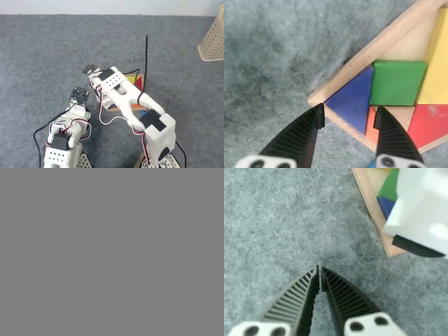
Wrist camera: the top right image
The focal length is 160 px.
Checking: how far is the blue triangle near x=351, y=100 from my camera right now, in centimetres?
Roughly 12.7 centimetres.
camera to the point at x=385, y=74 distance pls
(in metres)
Roughly 0.115 metres.
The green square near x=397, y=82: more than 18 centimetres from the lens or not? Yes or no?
No.
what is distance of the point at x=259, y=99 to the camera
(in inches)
I'd estimate 5.5 inches.
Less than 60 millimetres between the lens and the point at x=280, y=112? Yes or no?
No.
